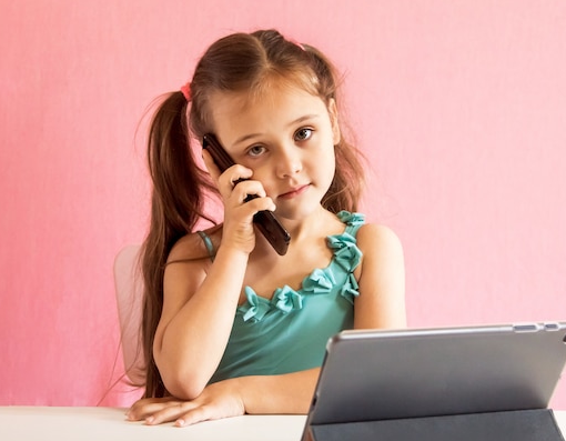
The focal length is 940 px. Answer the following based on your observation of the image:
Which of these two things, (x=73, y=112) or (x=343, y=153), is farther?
(x=73, y=112)

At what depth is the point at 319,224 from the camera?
4.76 feet

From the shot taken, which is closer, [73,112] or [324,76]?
[324,76]

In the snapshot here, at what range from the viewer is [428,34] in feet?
6.40

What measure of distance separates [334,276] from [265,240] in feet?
0.39

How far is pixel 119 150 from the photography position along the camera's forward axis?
1.93 meters

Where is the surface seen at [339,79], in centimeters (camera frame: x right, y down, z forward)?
(9, -23, 155)

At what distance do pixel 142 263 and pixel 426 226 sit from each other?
712 mm

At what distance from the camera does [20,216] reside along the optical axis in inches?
75.9

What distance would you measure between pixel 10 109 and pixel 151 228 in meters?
0.61

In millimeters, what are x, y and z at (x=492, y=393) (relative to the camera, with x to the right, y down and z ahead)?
(184, 152, 828)

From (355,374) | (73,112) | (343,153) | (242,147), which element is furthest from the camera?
(73,112)

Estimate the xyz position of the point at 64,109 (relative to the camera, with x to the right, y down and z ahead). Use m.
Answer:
(-0.44, -0.23, 1.92)

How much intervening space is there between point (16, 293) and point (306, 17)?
0.82 m

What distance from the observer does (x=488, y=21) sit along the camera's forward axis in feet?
6.41

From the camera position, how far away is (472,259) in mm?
1957

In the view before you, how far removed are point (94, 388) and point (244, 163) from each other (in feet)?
2.83

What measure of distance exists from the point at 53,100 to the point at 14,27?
0.17m

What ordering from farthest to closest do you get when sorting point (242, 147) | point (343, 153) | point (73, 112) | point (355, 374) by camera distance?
point (73, 112), point (343, 153), point (242, 147), point (355, 374)

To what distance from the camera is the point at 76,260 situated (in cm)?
194

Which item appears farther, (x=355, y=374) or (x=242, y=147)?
(x=242, y=147)

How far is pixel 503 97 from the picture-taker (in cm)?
196

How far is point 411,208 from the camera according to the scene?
1957mm
